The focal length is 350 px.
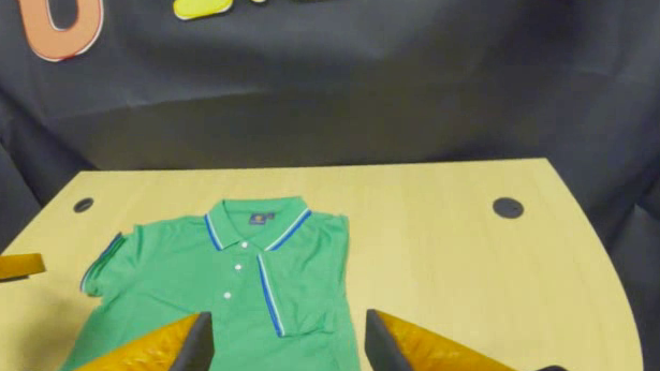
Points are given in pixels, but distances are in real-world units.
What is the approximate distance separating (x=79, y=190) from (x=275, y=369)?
68.7 cm

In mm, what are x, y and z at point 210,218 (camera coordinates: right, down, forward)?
(-201, 65, 560)

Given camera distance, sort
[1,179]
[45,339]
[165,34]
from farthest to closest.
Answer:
[1,179], [165,34], [45,339]

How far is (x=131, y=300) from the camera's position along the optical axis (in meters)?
0.41

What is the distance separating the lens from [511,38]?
446mm

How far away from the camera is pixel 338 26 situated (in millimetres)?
479

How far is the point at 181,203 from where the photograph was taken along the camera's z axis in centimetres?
61.6

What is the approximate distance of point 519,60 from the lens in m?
0.47

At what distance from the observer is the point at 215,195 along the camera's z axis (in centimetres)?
62.7

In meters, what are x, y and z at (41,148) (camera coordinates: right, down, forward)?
(-0.788, -0.106, 0.698)

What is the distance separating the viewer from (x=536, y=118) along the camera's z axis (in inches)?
21.15

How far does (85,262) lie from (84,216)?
0.17 meters

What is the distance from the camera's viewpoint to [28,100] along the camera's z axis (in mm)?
590

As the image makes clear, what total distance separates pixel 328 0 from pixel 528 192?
0.48 m

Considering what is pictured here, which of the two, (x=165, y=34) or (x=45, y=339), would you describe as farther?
(x=165, y=34)

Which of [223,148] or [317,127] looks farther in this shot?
[223,148]

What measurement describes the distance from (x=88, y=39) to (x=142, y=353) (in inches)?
27.88

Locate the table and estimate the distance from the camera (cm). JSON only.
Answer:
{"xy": [474, 288], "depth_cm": 39.9}
